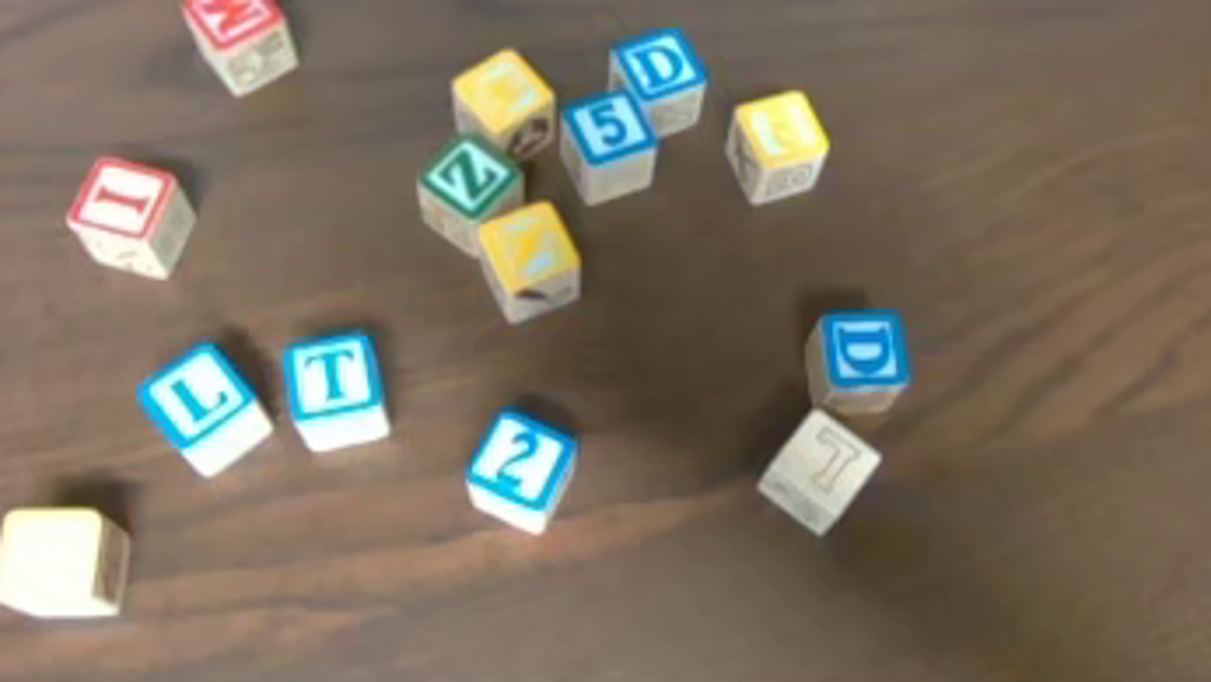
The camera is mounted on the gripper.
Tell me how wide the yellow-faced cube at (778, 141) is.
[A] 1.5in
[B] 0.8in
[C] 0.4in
A

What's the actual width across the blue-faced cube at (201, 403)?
1.2in

